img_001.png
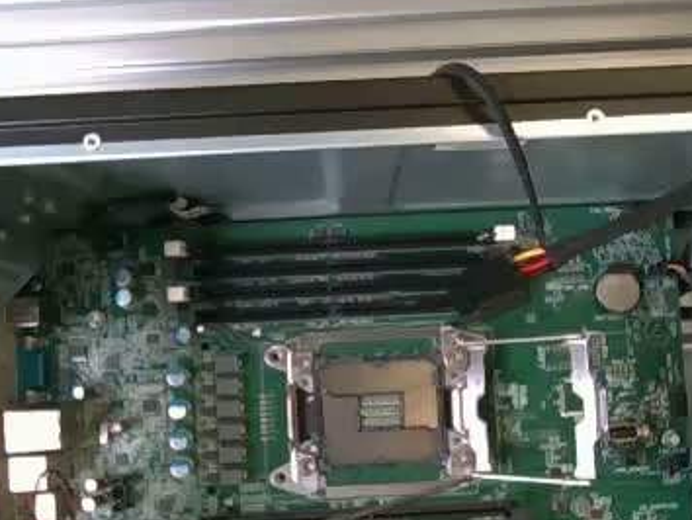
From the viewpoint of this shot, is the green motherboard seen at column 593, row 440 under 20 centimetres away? nope
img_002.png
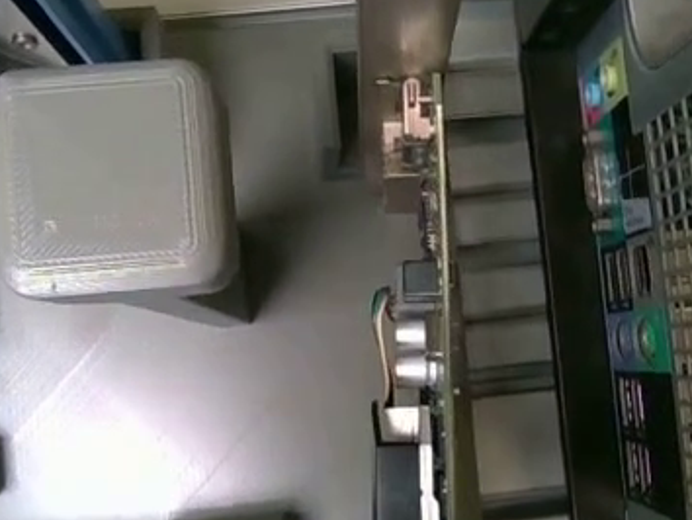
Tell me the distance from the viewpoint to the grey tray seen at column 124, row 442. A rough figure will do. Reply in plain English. The grey tray seen at column 124, row 442 sits about 23 centimetres away.
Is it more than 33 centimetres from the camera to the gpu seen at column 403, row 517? nope
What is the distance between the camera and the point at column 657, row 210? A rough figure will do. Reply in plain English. Maybe 19 centimetres.
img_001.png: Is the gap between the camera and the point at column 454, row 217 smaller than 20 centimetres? nope
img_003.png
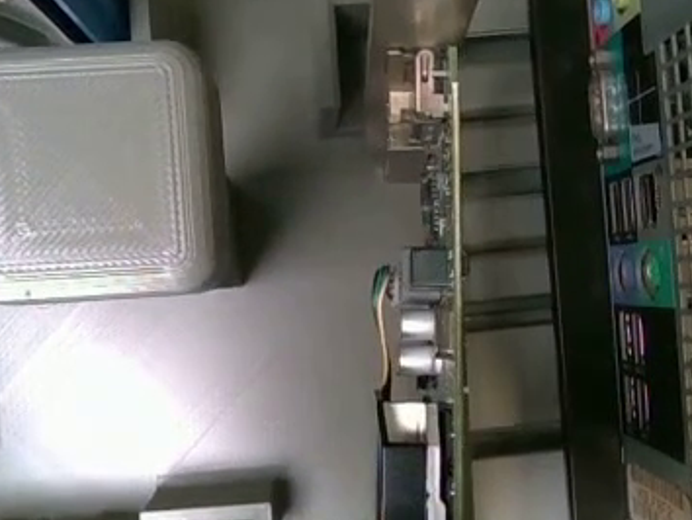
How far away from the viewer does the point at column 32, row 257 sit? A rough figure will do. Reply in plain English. 9 centimetres.
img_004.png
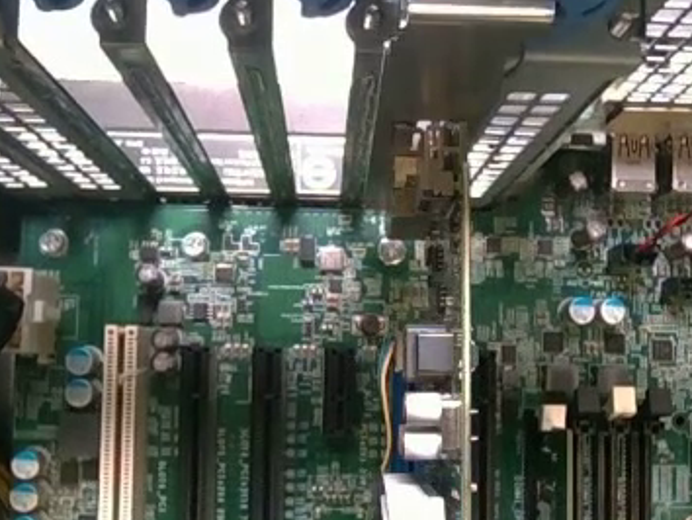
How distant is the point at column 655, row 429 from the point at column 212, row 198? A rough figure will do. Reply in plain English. Close to 14 centimetres.
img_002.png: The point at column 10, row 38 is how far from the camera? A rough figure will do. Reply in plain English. The depth is 14 centimetres.
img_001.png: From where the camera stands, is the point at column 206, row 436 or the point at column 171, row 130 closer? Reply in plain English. the point at column 171, row 130
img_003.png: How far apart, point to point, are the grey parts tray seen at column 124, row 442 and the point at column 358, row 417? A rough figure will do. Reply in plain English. I'd say 7 centimetres.
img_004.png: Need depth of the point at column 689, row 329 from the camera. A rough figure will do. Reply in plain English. Its depth is about 23 centimetres.
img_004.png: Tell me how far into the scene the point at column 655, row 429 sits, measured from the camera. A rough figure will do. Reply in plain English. It's about 21 centimetres away.
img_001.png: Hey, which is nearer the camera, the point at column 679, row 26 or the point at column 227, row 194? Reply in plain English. The point at column 227, row 194 is the nearer one.
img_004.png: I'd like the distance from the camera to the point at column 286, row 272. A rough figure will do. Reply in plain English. Close to 23 centimetres.
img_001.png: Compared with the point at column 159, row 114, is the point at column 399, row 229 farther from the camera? yep
